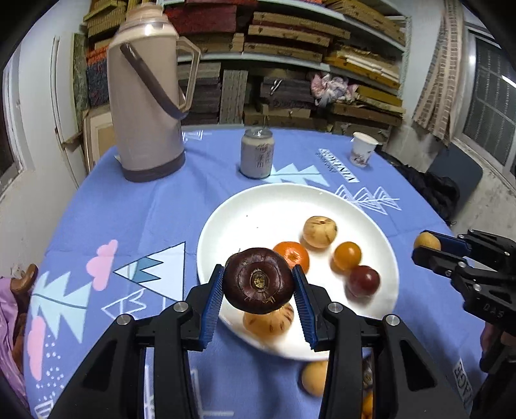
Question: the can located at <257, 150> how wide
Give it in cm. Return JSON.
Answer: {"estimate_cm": 6.1}

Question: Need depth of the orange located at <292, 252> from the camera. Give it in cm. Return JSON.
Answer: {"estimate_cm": 20.4}

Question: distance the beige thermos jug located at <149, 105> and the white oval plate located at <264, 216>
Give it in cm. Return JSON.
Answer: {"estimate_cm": 28.2}

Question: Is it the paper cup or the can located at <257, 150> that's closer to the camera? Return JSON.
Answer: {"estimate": "can"}

